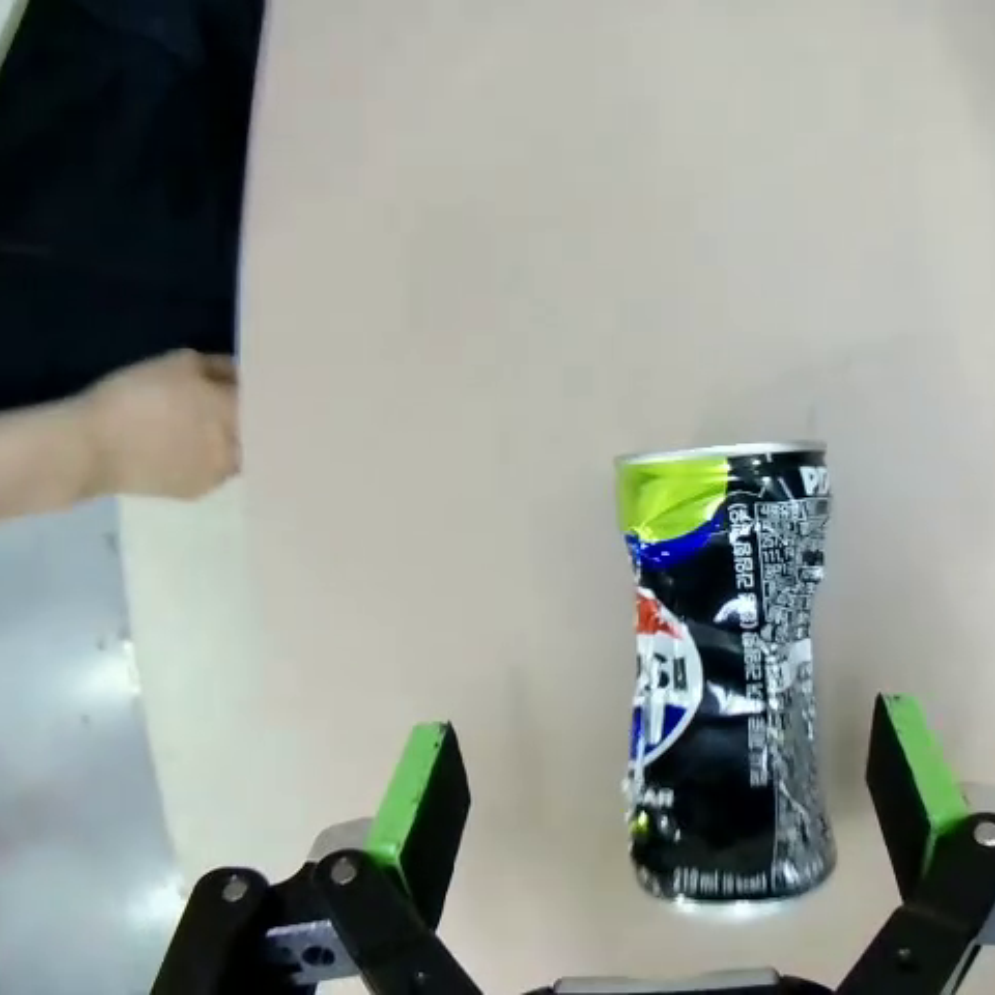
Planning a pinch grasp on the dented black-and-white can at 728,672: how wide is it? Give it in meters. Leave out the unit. 0.039
